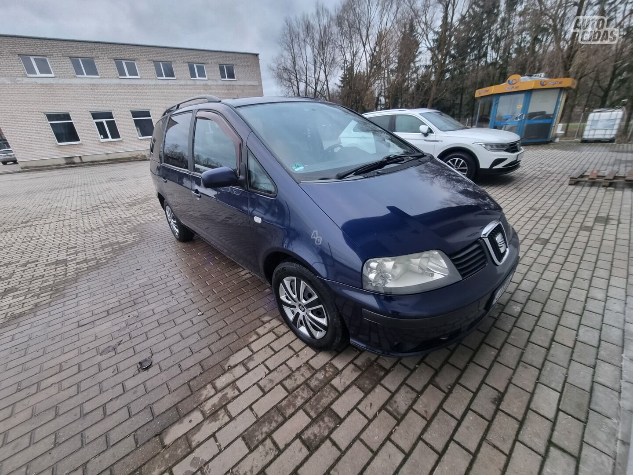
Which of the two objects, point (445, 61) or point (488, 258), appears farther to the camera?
point (445, 61)

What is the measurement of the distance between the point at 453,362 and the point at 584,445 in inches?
28.2

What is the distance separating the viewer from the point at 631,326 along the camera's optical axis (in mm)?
2186

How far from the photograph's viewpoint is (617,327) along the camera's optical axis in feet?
7.18

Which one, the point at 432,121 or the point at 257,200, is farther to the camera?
the point at 432,121

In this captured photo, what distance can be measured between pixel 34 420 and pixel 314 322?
2.00 meters

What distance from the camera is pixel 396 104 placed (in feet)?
88.1

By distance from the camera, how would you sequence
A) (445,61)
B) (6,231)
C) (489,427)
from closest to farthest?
(489,427) → (6,231) → (445,61)

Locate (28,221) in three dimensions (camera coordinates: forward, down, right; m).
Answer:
(6.64, -0.40, -6.96)

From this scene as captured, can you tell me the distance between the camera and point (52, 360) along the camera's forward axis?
237 cm

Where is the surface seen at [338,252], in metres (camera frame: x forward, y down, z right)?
(1.68, 0.09, 0.14)

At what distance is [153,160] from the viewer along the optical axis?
4422 mm

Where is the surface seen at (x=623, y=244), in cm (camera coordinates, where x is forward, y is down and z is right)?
(338, 9, 378)

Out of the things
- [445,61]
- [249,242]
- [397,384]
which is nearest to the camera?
[397,384]

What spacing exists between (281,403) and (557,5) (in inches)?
853

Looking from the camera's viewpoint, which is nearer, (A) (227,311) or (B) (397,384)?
(B) (397,384)

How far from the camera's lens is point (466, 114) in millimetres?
27453

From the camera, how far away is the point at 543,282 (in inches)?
109

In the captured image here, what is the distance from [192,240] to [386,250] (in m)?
3.96

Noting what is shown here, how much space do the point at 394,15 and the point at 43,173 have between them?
1009 inches

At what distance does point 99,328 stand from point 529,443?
11.6 ft

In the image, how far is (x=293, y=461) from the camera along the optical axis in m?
1.53

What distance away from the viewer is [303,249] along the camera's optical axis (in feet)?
6.05
